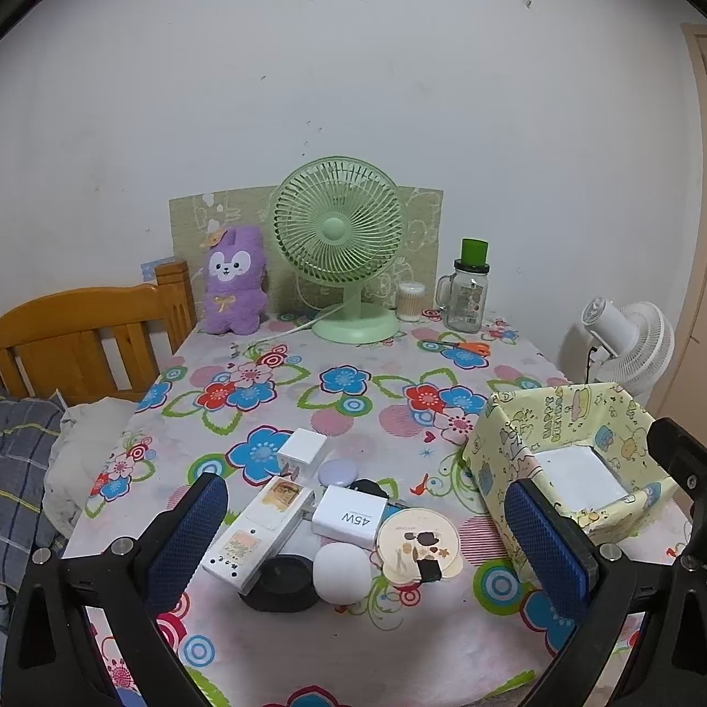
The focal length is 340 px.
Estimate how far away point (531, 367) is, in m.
0.542
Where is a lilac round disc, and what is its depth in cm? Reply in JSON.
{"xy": [337, 472], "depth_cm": 33.3}
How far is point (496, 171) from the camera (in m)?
0.605
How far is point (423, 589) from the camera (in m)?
0.230
